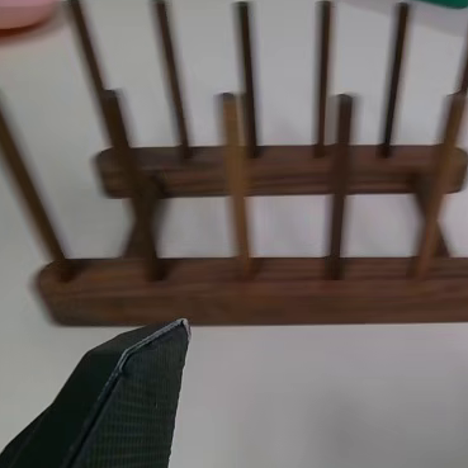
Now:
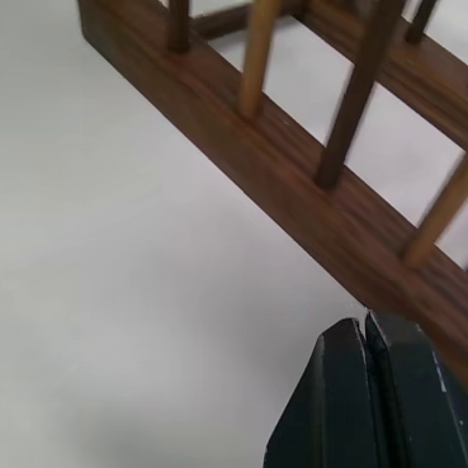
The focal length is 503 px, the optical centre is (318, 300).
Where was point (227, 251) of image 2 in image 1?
[260, 413]
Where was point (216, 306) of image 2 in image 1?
[252, 467]
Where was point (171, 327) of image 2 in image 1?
out of view
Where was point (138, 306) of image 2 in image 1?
out of view
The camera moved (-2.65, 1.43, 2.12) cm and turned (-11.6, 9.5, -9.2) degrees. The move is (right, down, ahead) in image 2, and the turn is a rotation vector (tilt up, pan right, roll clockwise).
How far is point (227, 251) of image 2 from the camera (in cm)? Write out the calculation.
In image 1: (260, 413)
Lens distortion: small
Corrected for the turn = (260, 413) rotated by (11.6, -9.5, 9.2) degrees = (166, 294)
Shift in x = 166 − 227 = -61 px
Pixels from centre = 166 − 318 = -152 px
Depth = (focal length × move right − pixels from centre × move ahead) ÷ shift = (503 × (-2.65) − (-152) × 2.12) ÷ (-61) = (-1332.95 − (-322.24)) ÷ (-61) = -1010.71 ÷ (-61) = 16.6 cm
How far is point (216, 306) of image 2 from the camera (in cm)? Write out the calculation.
In image 1: (252, 467)
Lens distortion: small
Corrected for the turn = (252, 467) rotated by (11.6, -9.5, 9.2) degrees = (151, 345)
Shift in x = 151 − 216 = -65 px
Pixels from centre = 151 − 318 = -167 px
Depth = (focal length × move right − pixels from centre × move ahead) ÷ shift = (503 × (-2.65) − (-167) × 2.12) ÷ (-65) = (-1332.95 − (-354.04)) ÷ (-65) = -978.91 ÷ (-65) = 15.1 cm
